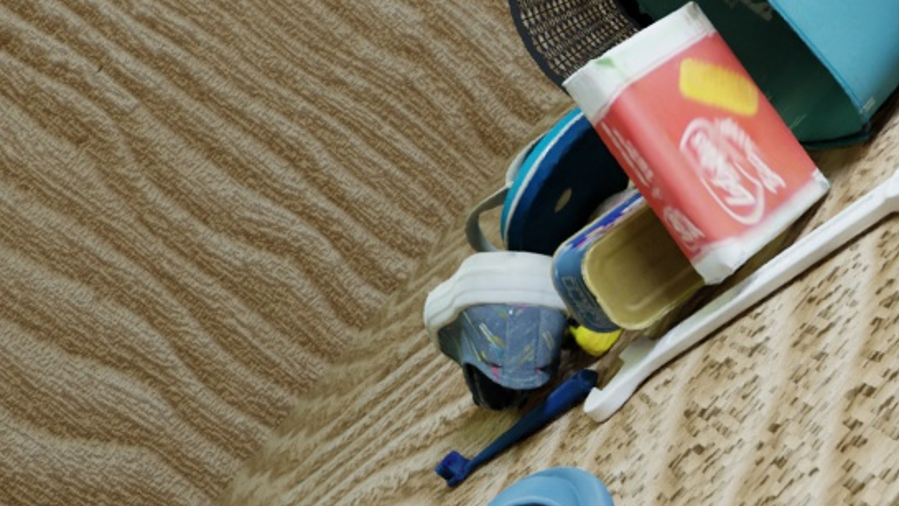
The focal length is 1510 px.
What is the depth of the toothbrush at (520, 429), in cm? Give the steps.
Edges: (440, 477), (597, 372)
Physical size parallel to the image plane ≈ 11.0 cm
Apparent size = √((597 - 440)² + (477 - 372)²) = 189 px
Distance = focal length × physical size / apparent size = 1510 × 11.0 / 189 = 87.9 cm
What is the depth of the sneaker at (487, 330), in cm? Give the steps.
Edges: (495, 250), (495, 410)
Physical size parallel to the image plane ≈ 9.7 cm
Apparent size = 410 - 250 = 160 px
Distance = focal length × physical size / apparent size = 1510 × 9.7 / 160 = 91.5 cm
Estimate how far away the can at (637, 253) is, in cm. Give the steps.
Edges: (570, 314), (671, 237)
Physical size parallel to the image plane ≈ 6.4 cm
Apparent size = √((671 - 570)² + (314 - 237)²) = 127 px
Distance = focal length × physical size / apparent size = 1510 × 6.4 / 127 = 76.1 cm
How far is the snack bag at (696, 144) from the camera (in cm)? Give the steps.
Edges: (625, 40), (771, 242)
Physical size parallel to the image plane ≈ 11.4 cm
Apparent size = √((771 - 625)² + (242 - 40)²) = 249 px
Distance = focal length × physical size / apparent size = 1510 × 11.4 / 249 = 69.1 cm
